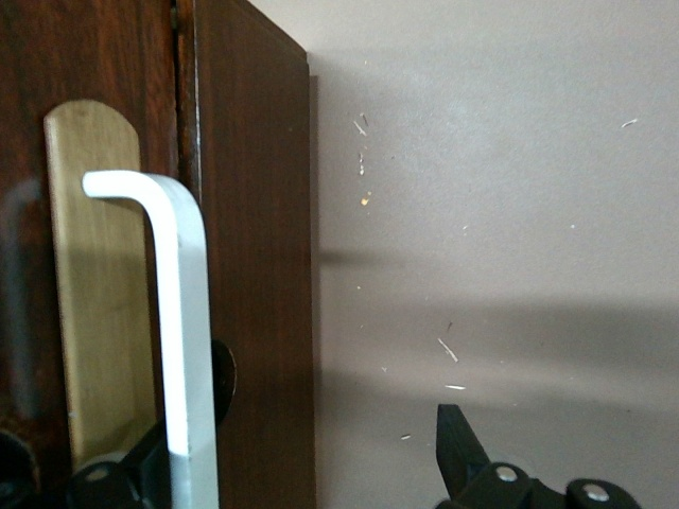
So how far away from us is the point at column 232, row 393 in this picture? No need to be exact. Reply in plain English.
From the viewpoint of this photo, the point at column 232, row 393 is 18 cm away.
Which has the larger depth value, the point at column 160, row 240 or the point at column 553, row 398? Reply in plain English.
Of the point at column 160, row 240 and the point at column 553, row 398, the one with the larger depth is the point at column 553, row 398.
Need depth of the point at column 620, row 311 from the camera. No need to be exact. Reply in plain English.
The distance between the lens and the point at column 620, row 311 is 21 cm.
Tell me the distance between the point at column 160, row 240 and the point at column 620, row 311. No need to be exact. Reply in plain English.
Measured in 3D, the distance from the point at column 160, row 240 to the point at column 620, row 311 is 22 cm.
Tell me: the point at column 103, row 227 or the point at column 190, row 94, which is nearer the camera? Reply in plain English.
Comparing the point at column 103, row 227 and the point at column 190, row 94, the smaller distance from the camera belongs to the point at column 103, row 227.
Please tell me the depth of the point at column 164, row 423 as seen from the camera. No need to be exact. Reply in plain English.
From the lens, the point at column 164, row 423 is about 13 cm away.
The point at column 232, row 393 to the point at column 553, row 398, how far? No need to be exact. Reply in plain English.
The point at column 553, row 398 lies at a distance from the point at column 232, row 393 of about 17 cm.
